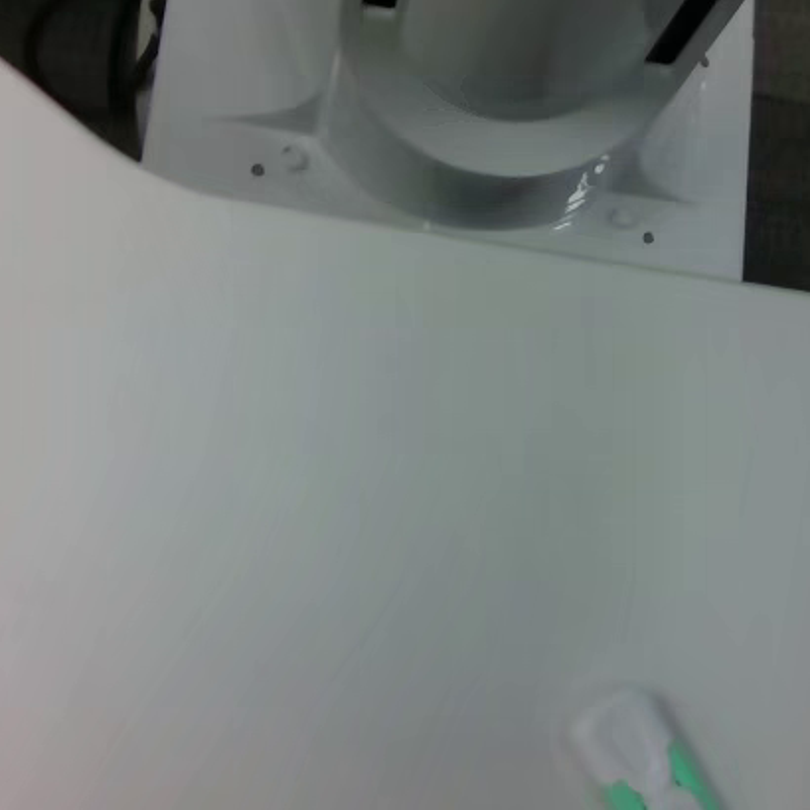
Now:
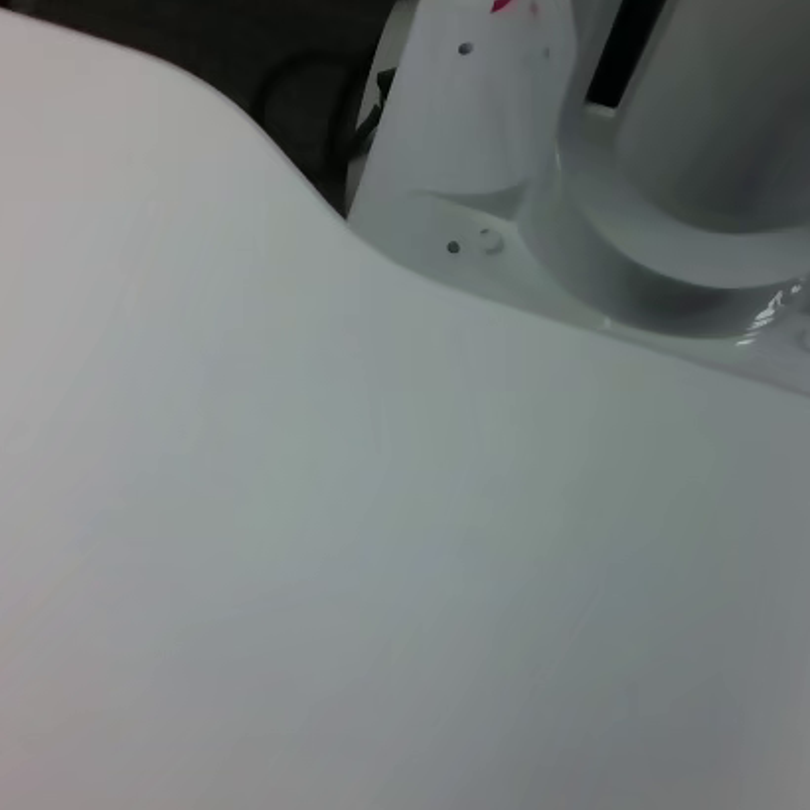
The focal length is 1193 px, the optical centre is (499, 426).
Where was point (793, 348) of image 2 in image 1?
[606, 226]
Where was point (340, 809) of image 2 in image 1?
[200, 698]
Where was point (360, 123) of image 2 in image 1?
[140, 55]
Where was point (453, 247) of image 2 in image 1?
[257, 170]
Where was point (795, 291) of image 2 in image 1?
[599, 171]
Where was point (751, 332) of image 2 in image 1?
[566, 217]
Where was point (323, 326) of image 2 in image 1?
[106, 250]
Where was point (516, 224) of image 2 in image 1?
[318, 138]
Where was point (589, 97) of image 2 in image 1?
[366, 0]
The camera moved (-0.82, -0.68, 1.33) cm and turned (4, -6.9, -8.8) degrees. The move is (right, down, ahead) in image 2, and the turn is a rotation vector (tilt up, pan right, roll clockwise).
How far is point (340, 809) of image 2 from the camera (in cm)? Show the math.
Same point in image 1: (200, 698)
Lens distortion: small
With the camera's turn undone = (200, 698) rotated by (-4, 6.9, 8.8) degrees = (301, 741)
Shift in y = 741 - 809 = -68 px
Pixels from centre = 741 - 426 = 315 px
Depth = (focal length × move down - pixels from centre × move ahead) / shift = (1193 × (-0.68) - 315 × 1.33) / (-68) = (-811.24 - 418.95) / (-68) = -1230.19 / (-68) = 18.1 cm
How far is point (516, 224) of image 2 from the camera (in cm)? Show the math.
Same point in image 1: (318, 138)
Lens distortion: small
With the camera's turn undone = (318, 138) rotated by (-4, 6.9, 8.8) degrees = (503, 214)
Shift in x = 503 - 516 = -13 px
Pixels from centre = 503 - 499 = 4 px
Depth = (focal length × move right - pixels from centre × move ahead) / shift = (1193 × (-0.82) - 4 × 1.33) / (-13) = (-978.26 - 5.32) / (-13) = -983.58 / (-13) = 75.7 cm
